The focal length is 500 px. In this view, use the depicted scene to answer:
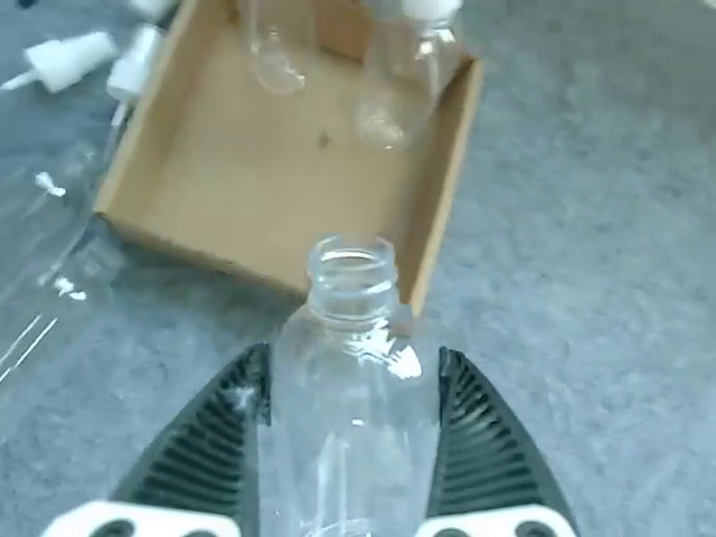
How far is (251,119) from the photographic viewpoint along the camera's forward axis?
285 millimetres

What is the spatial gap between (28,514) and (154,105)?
197mm

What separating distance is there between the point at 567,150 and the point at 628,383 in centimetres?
14.6

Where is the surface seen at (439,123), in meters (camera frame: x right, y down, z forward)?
(0.041, -0.087, 0.302)

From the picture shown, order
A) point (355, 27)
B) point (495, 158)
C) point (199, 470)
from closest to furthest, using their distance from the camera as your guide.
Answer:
point (199, 470)
point (355, 27)
point (495, 158)

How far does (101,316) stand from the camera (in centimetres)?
25.0

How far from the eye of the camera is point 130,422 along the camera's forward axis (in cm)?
24.3

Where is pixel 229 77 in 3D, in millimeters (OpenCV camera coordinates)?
(-80, -108, 287)

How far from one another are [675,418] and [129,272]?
31.7 cm

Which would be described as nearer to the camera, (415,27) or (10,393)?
(415,27)

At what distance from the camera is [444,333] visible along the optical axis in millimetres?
282

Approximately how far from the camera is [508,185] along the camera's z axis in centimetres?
30.8

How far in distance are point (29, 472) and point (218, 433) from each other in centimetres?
19.8

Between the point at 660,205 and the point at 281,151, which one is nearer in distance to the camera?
the point at 281,151

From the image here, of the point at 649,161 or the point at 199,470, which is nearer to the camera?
the point at 199,470

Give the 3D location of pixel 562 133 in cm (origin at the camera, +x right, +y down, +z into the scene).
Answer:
(12.2, -8.6, 32.3)

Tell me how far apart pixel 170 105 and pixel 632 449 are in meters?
0.315

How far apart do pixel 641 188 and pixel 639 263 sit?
5.0 centimetres

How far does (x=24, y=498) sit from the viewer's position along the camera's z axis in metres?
0.228

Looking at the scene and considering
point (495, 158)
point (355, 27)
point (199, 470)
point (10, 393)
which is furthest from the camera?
point (495, 158)

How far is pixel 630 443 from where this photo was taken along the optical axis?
28.9 centimetres

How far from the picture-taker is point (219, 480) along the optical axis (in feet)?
0.276

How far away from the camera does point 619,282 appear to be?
30.9cm
